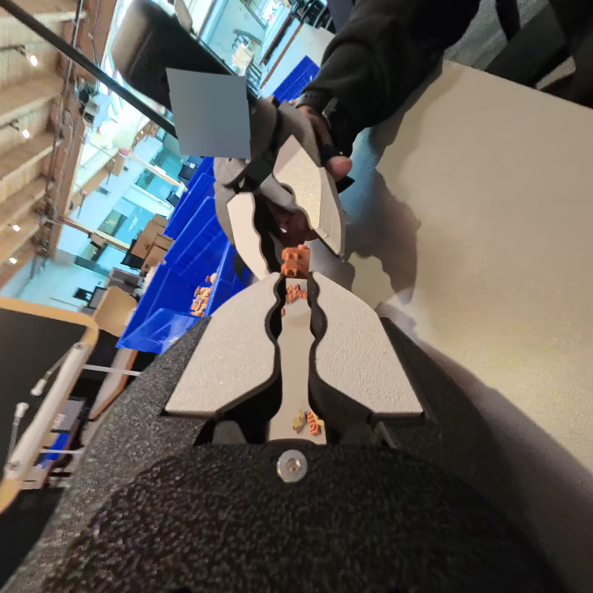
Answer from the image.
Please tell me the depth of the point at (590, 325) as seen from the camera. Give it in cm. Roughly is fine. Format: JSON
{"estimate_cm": 10}

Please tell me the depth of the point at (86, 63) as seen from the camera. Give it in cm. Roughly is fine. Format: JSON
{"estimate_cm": 107}

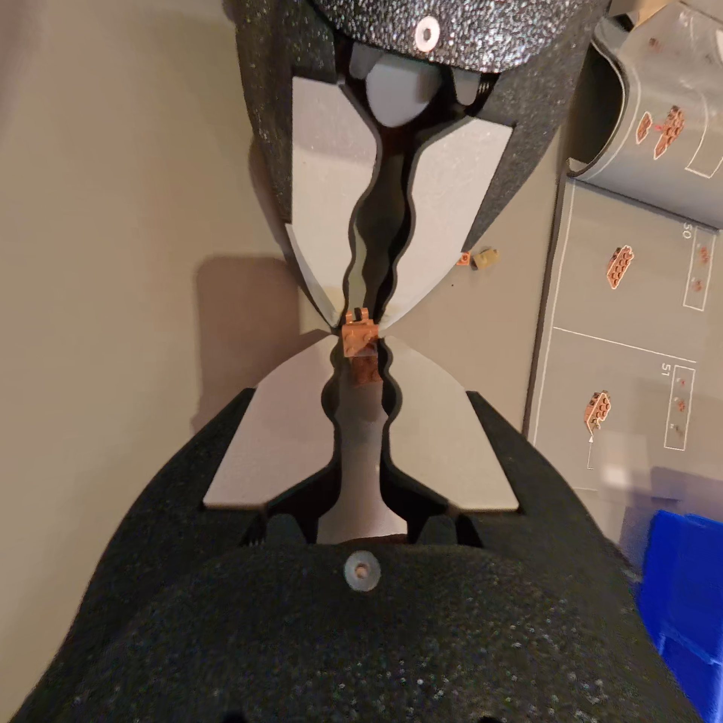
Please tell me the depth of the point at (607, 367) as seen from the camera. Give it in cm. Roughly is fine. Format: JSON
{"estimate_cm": 19}

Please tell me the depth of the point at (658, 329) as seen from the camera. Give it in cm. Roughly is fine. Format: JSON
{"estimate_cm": 20}

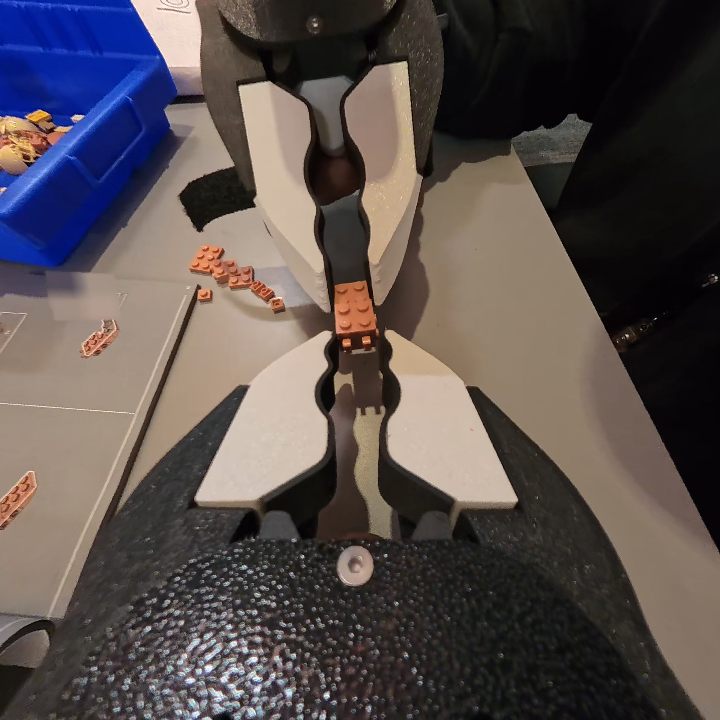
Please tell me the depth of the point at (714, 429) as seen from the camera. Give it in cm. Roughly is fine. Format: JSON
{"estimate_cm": 17}

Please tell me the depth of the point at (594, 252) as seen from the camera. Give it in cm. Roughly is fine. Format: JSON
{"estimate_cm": 26}

